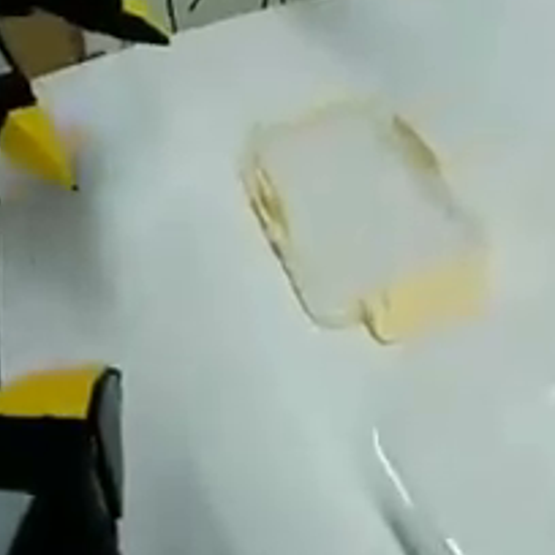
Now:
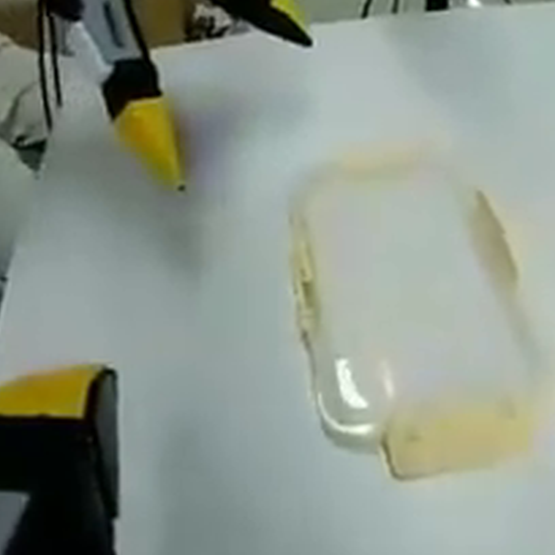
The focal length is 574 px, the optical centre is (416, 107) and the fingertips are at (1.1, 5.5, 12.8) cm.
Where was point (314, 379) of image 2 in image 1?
[291, 282]
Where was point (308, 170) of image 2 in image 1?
[249, 134]
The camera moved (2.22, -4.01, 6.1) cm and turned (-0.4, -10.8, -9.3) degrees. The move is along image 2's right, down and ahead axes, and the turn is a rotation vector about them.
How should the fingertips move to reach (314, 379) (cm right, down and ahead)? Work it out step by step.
Match in image 1: (291, 282)
Lens distortion: too large to triangulate
Depth by eye: about 23.6 cm
Right of the camera: about -4.6 cm
Down from the camera: about 12.3 cm
From the fingertips = (right, down, depth) - fingertips = (-4.6, 12.3, 23.6) - (1.1, 5.5, 12.8) = (-5.7, 6.8, 10.8) cm
Between the fingers? no
